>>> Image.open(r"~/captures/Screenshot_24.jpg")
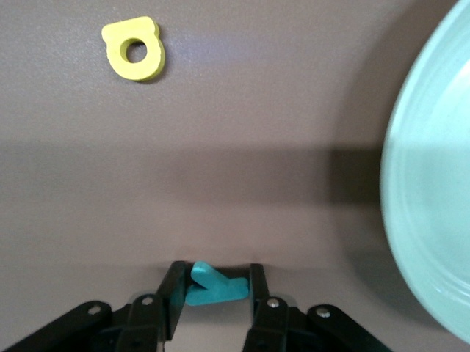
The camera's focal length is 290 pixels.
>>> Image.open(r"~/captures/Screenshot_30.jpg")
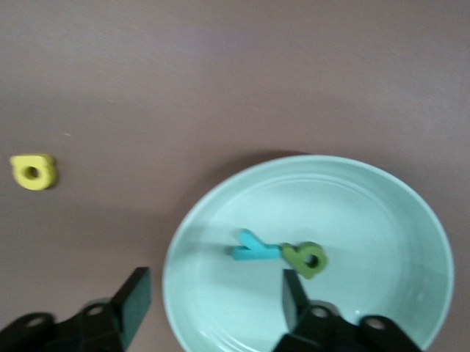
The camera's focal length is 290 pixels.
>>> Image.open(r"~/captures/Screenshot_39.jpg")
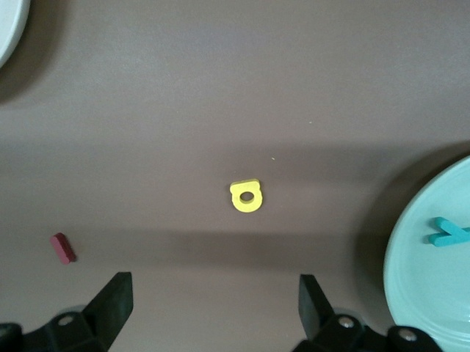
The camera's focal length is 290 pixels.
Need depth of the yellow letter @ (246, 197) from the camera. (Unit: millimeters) About 236 mm
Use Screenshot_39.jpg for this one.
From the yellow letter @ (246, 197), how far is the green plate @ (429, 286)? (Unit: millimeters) About 174 mm
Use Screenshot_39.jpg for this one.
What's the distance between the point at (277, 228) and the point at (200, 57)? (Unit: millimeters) About 150 mm
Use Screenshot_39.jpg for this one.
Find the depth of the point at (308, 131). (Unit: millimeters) About 222 mm
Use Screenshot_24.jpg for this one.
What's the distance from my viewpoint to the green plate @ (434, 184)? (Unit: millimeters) About 138 mm
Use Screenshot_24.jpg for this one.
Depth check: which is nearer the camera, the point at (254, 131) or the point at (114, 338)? The point at (114, 338)
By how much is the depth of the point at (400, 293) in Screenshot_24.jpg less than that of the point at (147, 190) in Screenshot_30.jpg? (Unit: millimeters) 51 mm
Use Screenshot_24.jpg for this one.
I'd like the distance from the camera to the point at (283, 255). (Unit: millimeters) About 154 mm
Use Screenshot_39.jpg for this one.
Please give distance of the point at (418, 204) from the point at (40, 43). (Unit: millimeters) About 312 mm
